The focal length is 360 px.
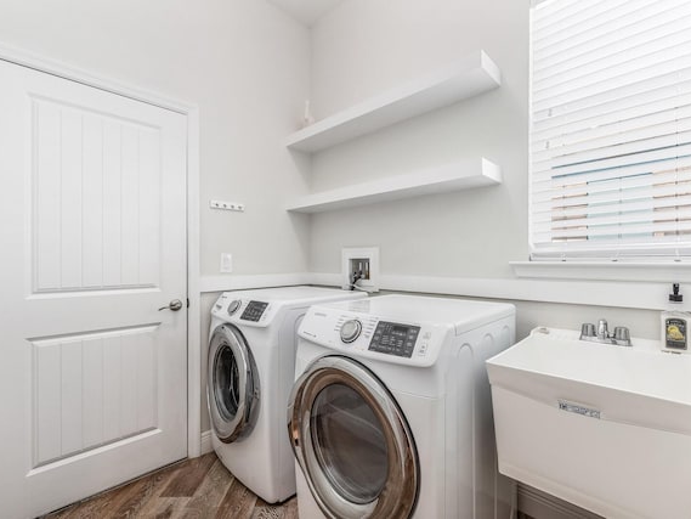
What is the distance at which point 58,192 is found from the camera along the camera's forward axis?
170 cm

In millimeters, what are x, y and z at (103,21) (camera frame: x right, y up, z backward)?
(-1200, 1184, -1832)

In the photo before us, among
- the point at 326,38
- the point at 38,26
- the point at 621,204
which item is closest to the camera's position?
the point at 621,204

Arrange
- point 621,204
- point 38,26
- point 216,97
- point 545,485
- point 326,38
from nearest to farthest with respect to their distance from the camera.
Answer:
point 545,485 < point 621,204 < point 38,26 < point 216,97 < point 326,38

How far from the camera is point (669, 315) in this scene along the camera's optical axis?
1206mm

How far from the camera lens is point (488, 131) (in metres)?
1.74

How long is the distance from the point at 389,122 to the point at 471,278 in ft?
3.41

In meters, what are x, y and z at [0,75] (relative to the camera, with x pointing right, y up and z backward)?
(-1.46, 0.78, -1.57)

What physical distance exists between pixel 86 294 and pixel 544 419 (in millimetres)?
1972

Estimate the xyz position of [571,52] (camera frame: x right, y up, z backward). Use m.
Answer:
(0.96, 0.88, -1.53)

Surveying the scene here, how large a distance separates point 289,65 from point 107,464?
2666 millimetres

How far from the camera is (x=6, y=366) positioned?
1.59 m

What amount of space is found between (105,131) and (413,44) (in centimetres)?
171

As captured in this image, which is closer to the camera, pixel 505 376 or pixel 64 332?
pixel 505 376

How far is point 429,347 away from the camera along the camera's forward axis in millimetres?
1053

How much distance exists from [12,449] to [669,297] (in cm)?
267

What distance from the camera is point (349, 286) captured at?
2395mm

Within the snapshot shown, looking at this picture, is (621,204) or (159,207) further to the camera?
(159,207)

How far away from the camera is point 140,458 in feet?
6.30

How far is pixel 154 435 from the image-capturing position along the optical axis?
1973 millimetres

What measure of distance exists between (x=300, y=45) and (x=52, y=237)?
207 centimetres

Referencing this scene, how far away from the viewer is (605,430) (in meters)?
0.87

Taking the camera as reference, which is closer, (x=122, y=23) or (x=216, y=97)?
(x=122, y=23)
